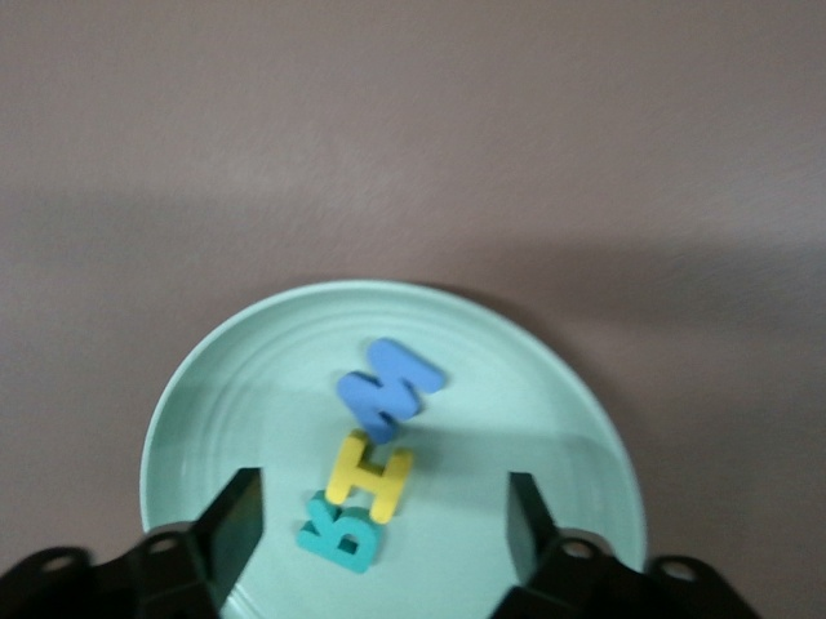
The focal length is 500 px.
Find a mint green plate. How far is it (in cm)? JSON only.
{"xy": [251, 400], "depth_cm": 21.2}
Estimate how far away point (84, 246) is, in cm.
22.4
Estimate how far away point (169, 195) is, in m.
0.21
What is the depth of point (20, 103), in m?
0.22
